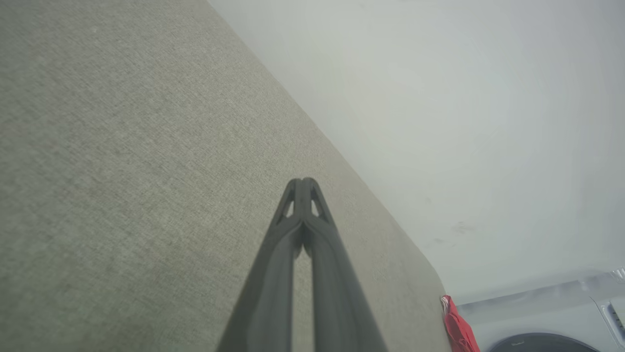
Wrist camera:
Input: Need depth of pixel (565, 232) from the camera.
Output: 76.3 cm
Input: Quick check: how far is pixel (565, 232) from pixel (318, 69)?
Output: 97.8 cm
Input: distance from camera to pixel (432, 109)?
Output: 59.7 cm
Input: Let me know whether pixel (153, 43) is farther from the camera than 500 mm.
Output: nope
